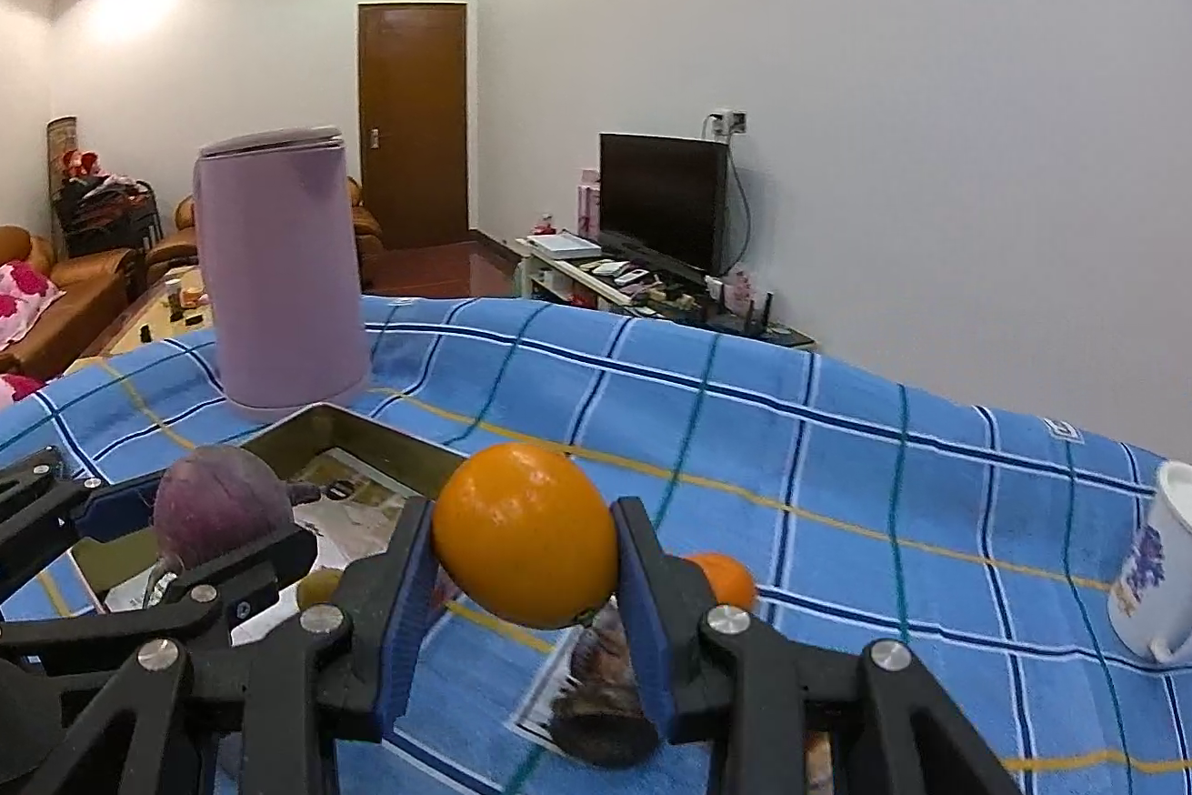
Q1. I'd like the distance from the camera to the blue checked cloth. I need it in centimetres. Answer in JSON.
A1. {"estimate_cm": 34.1}

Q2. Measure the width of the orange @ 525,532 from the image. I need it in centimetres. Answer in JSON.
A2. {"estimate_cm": 4.0}

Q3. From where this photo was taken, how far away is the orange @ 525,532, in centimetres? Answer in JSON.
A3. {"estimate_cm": 9.9}

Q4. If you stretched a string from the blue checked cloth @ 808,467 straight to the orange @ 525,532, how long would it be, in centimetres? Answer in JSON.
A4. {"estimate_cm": 31.4}

